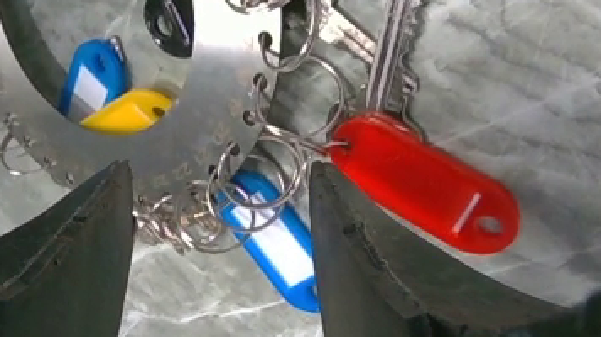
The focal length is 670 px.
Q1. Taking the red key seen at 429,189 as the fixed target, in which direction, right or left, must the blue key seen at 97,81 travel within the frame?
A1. Right

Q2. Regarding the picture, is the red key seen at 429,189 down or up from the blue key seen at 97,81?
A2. Down

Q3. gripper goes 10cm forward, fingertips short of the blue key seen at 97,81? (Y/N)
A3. N

